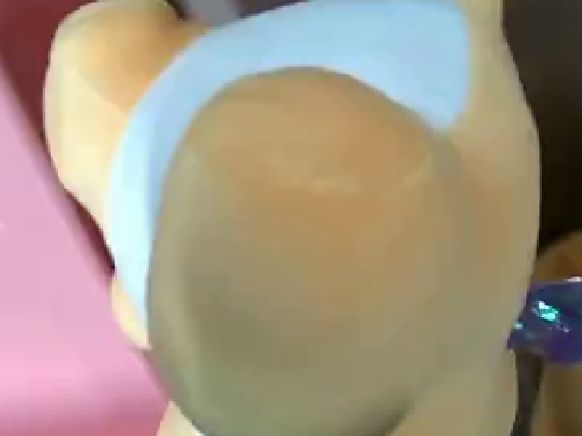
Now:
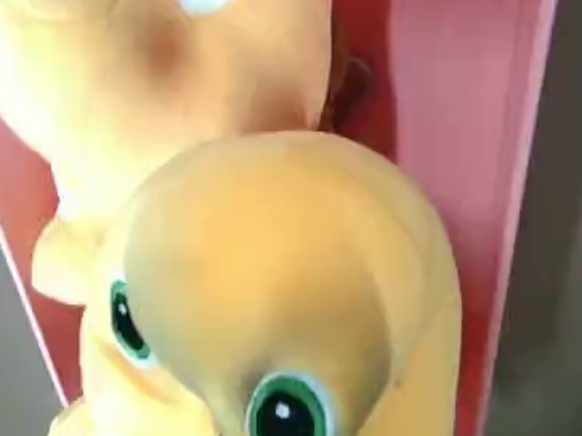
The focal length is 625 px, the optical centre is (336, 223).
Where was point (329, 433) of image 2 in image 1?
moved
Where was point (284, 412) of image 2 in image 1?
moved
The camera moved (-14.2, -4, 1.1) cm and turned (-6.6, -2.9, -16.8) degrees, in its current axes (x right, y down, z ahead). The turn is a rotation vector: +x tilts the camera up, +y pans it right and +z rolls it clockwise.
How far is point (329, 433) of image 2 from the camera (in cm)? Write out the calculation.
Match in image 1: it moved, so can't triangulate
Depth ≈ 11.1 cm
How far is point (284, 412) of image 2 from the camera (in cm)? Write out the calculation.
Match in image 1: it moved, so can't triangulate
Depth ≈ 11.1 cm
